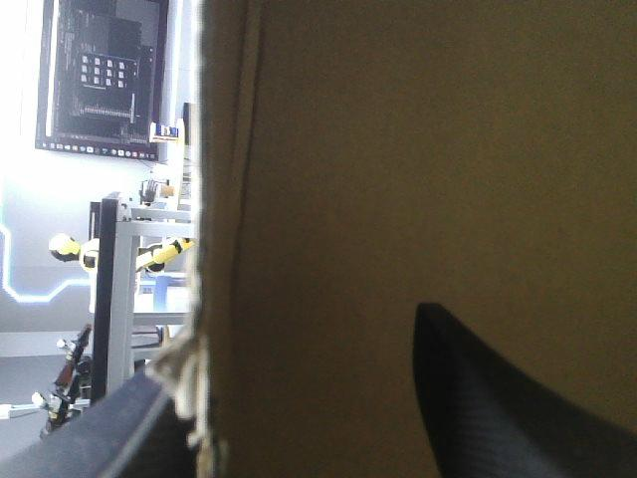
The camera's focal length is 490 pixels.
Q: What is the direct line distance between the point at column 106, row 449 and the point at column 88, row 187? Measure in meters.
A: 5.52m
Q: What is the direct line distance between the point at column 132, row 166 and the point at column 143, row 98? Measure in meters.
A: 0.72m
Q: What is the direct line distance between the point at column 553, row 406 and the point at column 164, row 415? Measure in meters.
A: 0.06m
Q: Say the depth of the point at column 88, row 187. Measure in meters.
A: 5.07m
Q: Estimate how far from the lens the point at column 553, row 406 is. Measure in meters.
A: 0.07m
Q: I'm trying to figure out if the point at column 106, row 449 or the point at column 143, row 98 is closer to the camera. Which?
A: The point at column 106, row 449
